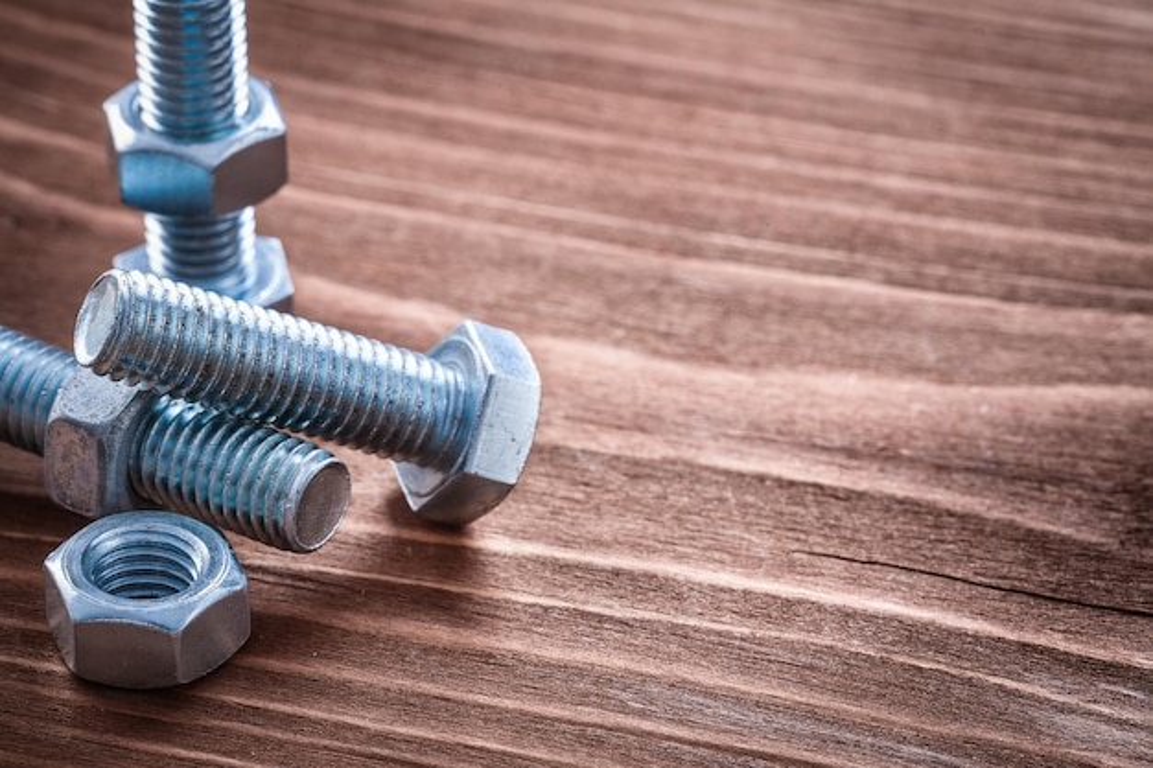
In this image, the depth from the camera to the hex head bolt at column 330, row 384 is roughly twenty-seven centimetres.
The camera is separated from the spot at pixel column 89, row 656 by twenty-six centimetres.
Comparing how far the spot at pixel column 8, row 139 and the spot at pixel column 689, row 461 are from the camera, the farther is the spot at pixel column 8, row 139.
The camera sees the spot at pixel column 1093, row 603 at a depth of twenty-eight centimetres.
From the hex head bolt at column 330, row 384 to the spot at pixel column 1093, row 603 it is eight centimetres.
